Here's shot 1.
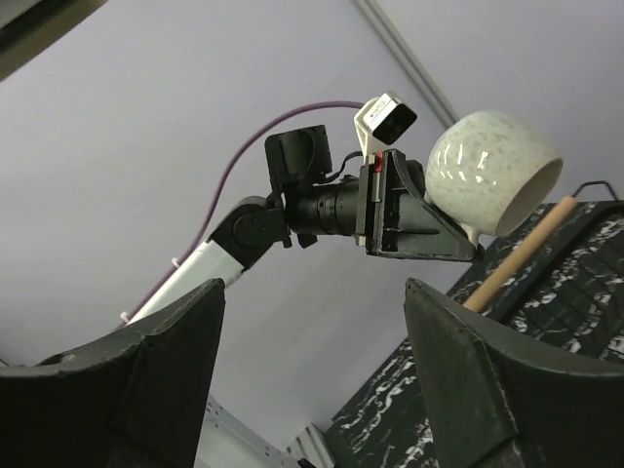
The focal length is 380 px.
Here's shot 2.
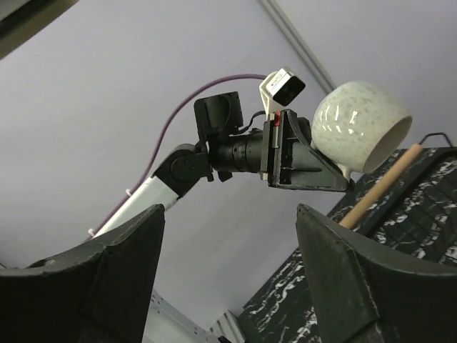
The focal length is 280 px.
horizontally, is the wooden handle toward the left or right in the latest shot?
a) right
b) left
a) right
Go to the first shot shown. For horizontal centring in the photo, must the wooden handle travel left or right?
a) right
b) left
b) left
